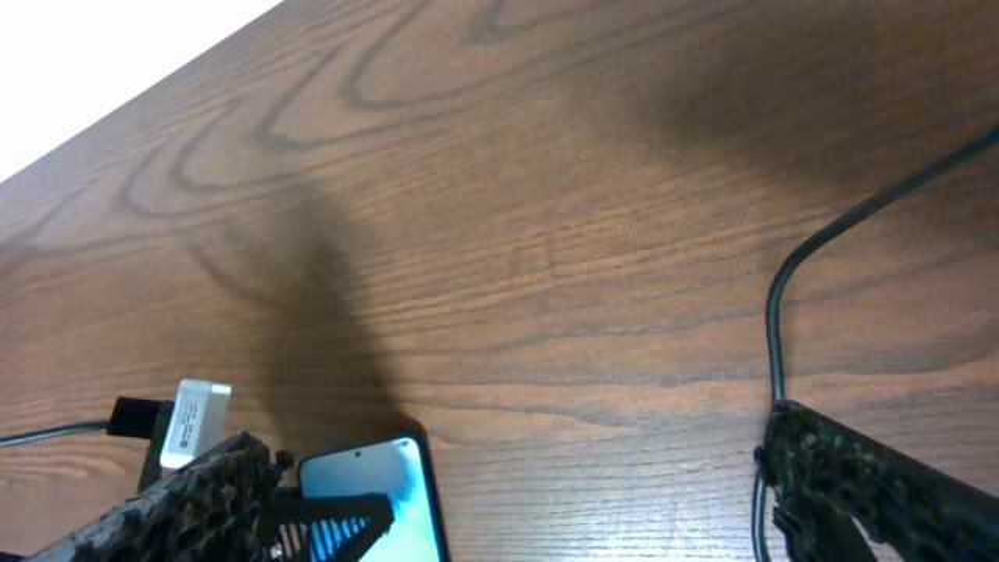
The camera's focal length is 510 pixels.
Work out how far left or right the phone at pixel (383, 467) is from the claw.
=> Best guess: 0.068 metres to the left.
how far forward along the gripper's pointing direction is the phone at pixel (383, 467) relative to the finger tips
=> 0.156 metres along the approach axis.
